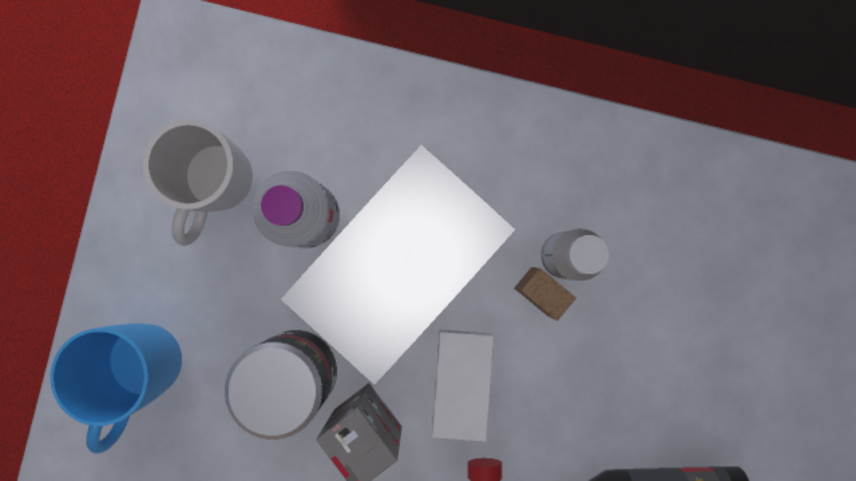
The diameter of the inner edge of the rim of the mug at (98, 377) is 7.0 centimeters.
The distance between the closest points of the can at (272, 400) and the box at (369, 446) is 1.1 centimeters.
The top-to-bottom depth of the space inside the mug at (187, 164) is 8.5 centimeters.
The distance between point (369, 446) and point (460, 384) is 12.3 centimeters.
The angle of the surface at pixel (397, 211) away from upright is 90°.
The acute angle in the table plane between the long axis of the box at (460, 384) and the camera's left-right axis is 86°.
